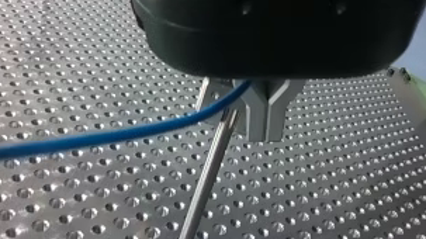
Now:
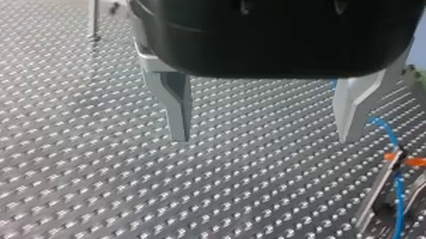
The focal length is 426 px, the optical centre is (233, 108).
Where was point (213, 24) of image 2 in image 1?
on the gripper
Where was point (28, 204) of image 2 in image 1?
out of view
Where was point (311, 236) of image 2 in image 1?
hidden
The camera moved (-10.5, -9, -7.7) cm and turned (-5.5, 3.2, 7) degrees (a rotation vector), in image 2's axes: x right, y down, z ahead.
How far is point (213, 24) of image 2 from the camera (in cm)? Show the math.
In image 1: it moves with the camera, so can't triangulate
Estimated depth ≈ 8.2 cm
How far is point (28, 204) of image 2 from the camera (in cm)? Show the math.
In image 1: out of view, so can't triangulate
Estimated depth ≈ 35.6 cm
